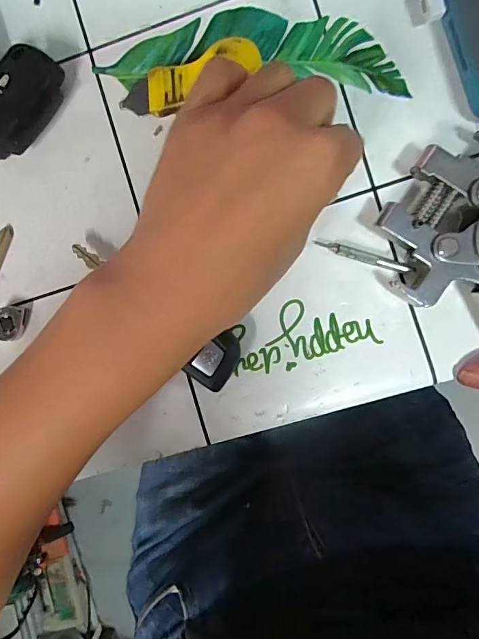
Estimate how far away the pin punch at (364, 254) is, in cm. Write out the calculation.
Endpoints: (314, 240), (415, 270)
Real size ≈ 5.4 cm
Size in pixels = sqrt((415 - 314)^2 + (270 - 240)^2) = 105 px
Focal length ≈ 420 px
Depth = focal length * real size / size in pixels = 420 * 5.4 / 105 = 21.6 cm
